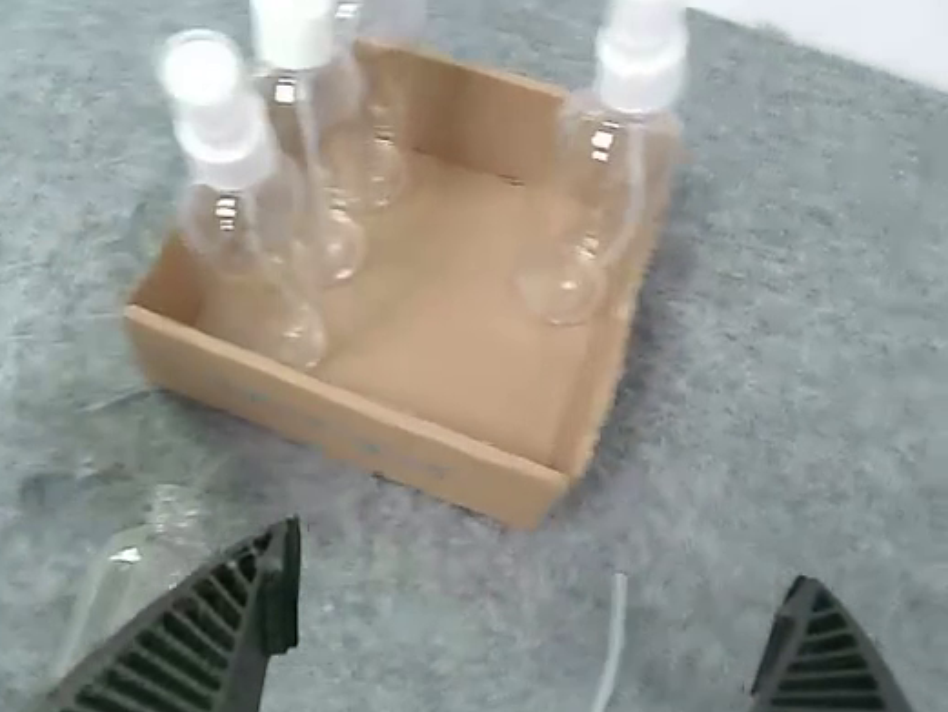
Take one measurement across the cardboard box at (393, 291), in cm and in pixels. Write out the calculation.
Actual size ≈ 16.4 cm
Edges: (330, 454), (481, 69)
Apparent size = √((481 - 330)² + (454 - 69)²) = 414 px
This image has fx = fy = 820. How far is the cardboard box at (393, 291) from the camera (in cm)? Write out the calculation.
Distance from the camera = focal length · actual size / apparent size = 820 · 16.4 / 414 = 32.5 cm
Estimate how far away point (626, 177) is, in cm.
25.9
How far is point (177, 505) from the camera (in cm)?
29.8
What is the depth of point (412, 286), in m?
0.338
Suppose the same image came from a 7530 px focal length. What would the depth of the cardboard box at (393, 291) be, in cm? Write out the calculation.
Distance from the camera = focal length · actual size / apparent size = 7530 · 16.4 / 414 = 298.3 cm
